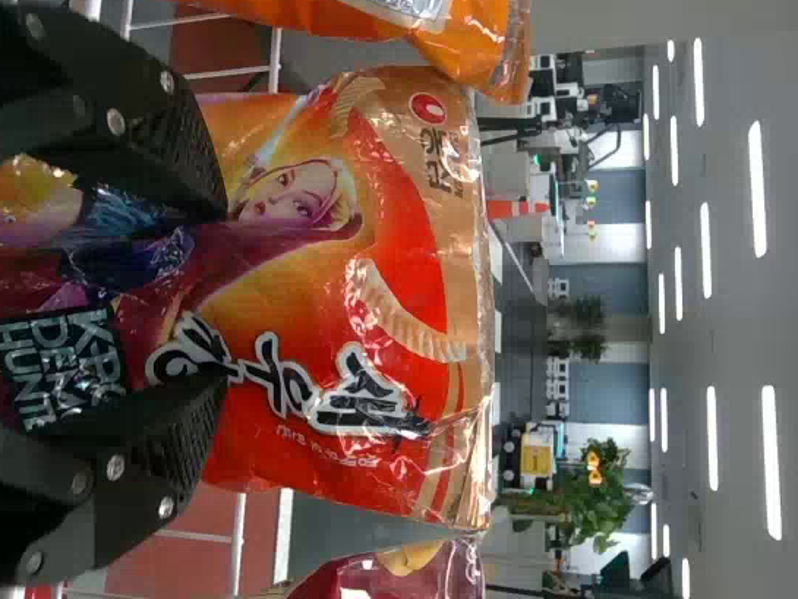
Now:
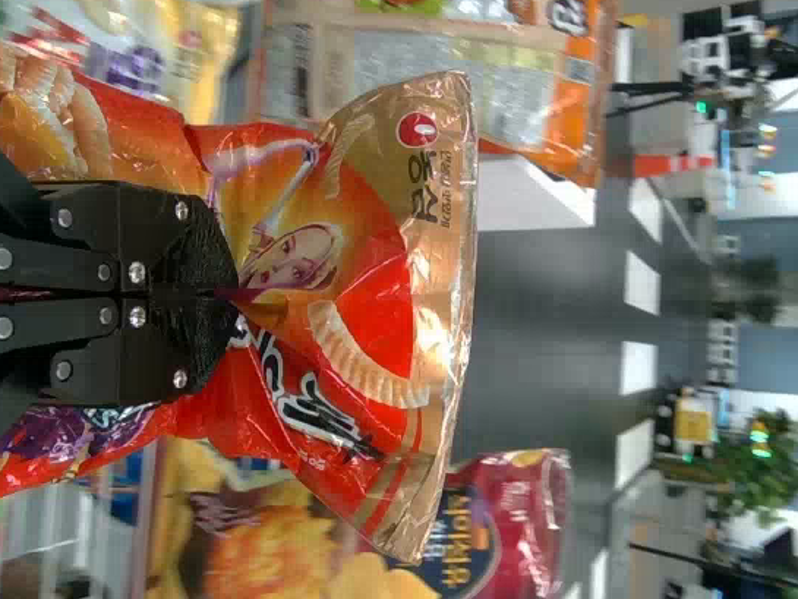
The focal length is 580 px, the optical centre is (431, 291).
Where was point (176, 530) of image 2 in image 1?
out of view
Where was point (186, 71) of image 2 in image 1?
out of view
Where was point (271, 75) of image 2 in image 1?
out of view
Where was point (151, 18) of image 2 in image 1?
out of view
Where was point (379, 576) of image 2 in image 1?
out of view
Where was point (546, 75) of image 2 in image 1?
out of view
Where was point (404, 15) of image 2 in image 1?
out of view
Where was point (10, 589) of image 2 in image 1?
out of view
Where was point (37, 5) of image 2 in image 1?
out of view
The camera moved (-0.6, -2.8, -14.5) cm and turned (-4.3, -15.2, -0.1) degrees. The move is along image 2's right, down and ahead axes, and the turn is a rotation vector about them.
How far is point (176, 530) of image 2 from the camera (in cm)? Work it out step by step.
In image 1: out of view, so can't triangulate
Estimated depth ≈ 30.5 cm
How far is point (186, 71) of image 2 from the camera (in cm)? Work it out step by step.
In image 1: out of view, so can't triangulate
Estimated depth ≈ 48.4 cm
